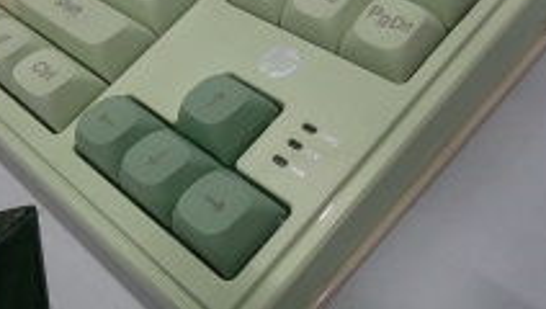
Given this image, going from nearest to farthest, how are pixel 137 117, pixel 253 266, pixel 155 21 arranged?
pixel 253 266
pixel 137 117
pixel 155 21

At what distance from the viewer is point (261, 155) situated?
122mm

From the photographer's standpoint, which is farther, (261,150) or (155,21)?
(155,21)

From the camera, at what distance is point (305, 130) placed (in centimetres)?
12.4

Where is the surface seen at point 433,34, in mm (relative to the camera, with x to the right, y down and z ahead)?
(36, -27, 127)

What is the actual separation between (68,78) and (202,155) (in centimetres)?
4.7

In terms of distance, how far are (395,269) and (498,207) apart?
0.094 ft

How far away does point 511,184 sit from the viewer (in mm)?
134

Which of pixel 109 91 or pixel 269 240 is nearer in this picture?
pixel 269 240

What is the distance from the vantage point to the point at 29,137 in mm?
143

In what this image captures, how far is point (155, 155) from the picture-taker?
12.2 centimetres

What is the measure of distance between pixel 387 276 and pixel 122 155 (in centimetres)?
6.6

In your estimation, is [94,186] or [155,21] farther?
[155,21]

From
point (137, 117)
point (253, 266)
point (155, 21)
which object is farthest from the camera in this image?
point (155, 21)

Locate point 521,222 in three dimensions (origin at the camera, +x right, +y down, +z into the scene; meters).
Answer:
(0.057, 0.016, 0.128)

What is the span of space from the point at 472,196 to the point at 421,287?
26 mm

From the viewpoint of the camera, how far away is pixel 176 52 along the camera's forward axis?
14.6cm

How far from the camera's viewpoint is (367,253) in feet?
0.42

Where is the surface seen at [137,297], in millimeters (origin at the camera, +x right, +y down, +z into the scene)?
(-33, 35, 135)

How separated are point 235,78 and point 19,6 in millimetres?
77

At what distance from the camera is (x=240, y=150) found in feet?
0.41

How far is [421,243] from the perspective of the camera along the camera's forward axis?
0.13m

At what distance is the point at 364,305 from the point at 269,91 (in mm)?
53
